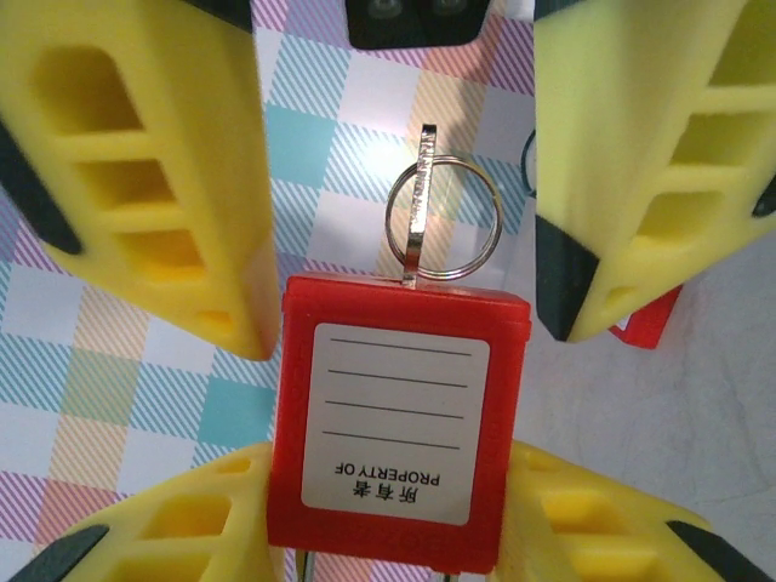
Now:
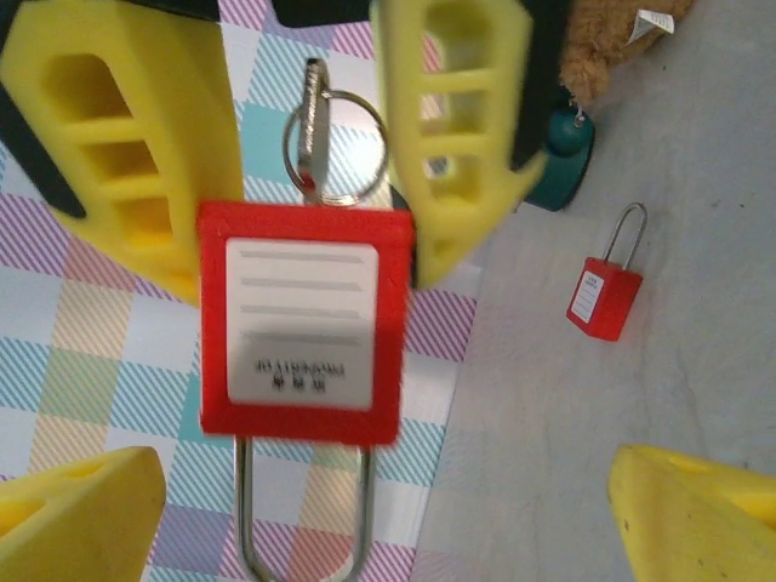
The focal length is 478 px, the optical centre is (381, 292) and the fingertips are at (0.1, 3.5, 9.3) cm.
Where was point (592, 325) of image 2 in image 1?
[628, 332]
